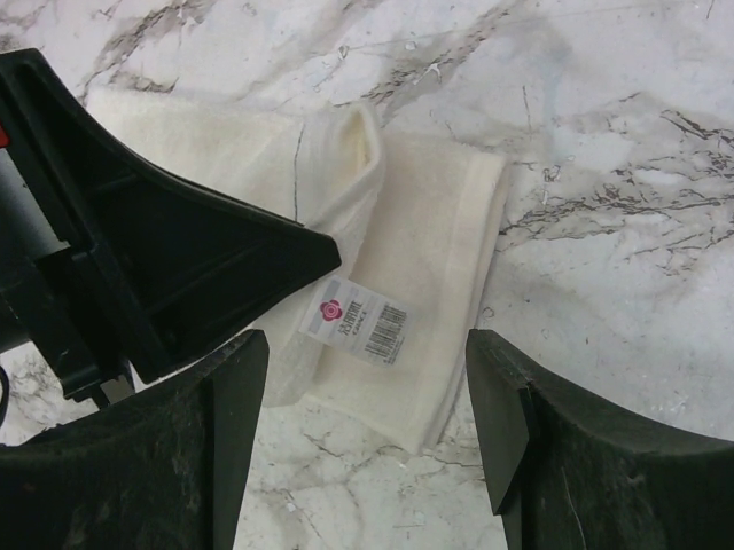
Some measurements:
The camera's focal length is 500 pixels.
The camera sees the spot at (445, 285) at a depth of 10 in.
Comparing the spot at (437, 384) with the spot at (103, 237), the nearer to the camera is the spot at (103, 237).
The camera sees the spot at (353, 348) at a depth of 9 in.
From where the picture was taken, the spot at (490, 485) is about 5 in away.
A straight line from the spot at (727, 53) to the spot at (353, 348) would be 8 in long.
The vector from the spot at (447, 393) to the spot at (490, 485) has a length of 5 in.
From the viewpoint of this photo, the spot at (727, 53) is 8 in away.
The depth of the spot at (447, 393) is 10 in.
